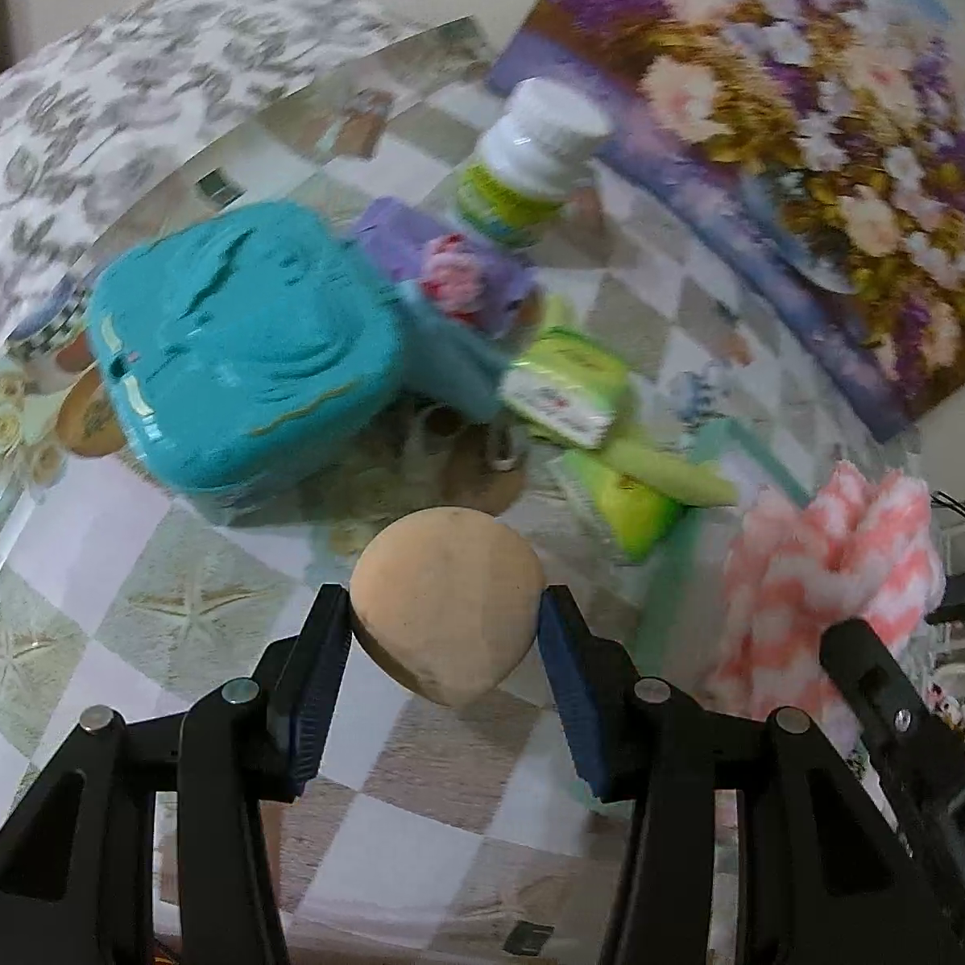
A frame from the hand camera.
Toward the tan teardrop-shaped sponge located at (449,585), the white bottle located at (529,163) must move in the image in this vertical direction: down.
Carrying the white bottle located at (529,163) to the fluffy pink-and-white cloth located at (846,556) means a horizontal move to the right in the frame.
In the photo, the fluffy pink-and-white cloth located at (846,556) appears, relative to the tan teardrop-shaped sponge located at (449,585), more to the right.
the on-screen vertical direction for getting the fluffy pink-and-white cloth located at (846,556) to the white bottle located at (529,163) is up
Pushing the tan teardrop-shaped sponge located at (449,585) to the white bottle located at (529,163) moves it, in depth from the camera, farther
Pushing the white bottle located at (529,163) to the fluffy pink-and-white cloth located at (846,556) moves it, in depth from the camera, closer
